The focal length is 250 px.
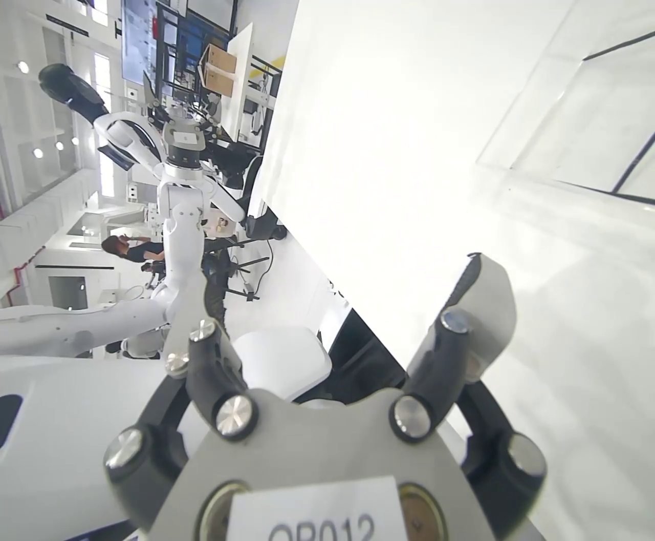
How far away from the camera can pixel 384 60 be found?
30.0cm

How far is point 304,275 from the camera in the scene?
188.5 cm

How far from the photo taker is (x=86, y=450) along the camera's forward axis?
0.850 ft

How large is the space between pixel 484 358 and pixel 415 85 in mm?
295

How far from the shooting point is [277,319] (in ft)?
7.55

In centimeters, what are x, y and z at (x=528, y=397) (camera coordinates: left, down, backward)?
(-13.8, 9.7, -16.1)

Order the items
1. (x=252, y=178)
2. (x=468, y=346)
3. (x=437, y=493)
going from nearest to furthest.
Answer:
1. (x=437, y=493)
2. (x=468, y=346)
3. (x=252, y=178)

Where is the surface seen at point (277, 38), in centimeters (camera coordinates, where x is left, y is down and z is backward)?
(60.8, -250.1, -257.5)

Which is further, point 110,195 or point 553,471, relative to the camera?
point 110,195

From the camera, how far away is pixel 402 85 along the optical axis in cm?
27.3

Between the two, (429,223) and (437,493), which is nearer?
(437,493)

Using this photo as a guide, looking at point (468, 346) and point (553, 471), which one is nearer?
point (468, 346)

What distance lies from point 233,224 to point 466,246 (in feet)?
9.67

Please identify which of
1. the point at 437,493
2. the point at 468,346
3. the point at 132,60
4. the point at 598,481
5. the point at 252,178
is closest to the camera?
the point at 437,493

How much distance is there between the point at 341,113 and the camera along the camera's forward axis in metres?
0.37

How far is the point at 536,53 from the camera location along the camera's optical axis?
171mm

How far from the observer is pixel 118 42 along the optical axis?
12.424 ft

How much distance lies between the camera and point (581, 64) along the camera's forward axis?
15.1cm

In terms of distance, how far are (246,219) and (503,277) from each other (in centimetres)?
214.1

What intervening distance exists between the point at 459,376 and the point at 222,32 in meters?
5.98

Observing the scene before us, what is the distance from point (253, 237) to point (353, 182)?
1761mm

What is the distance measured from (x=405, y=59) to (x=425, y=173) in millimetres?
151

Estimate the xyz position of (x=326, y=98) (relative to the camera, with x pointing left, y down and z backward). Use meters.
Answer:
(0.008, -0.292, -0.413)
